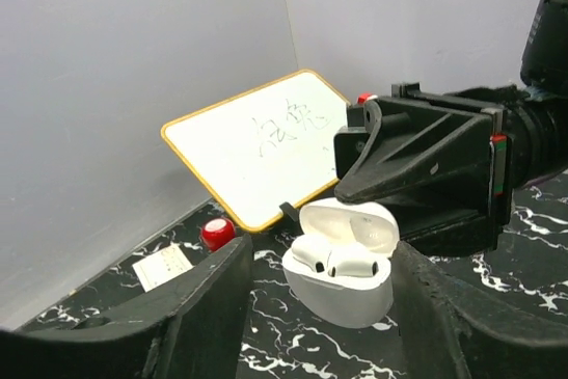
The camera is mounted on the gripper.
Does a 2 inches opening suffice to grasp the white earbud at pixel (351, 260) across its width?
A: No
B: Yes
B
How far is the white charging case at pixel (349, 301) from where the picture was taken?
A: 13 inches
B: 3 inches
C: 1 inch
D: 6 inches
D
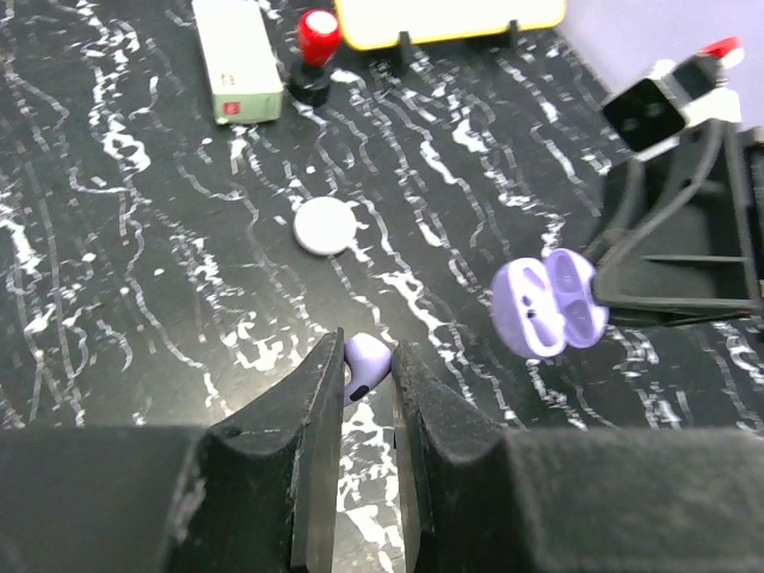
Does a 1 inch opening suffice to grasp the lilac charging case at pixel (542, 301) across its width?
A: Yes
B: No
B
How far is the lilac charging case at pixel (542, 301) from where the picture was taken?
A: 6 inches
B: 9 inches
B
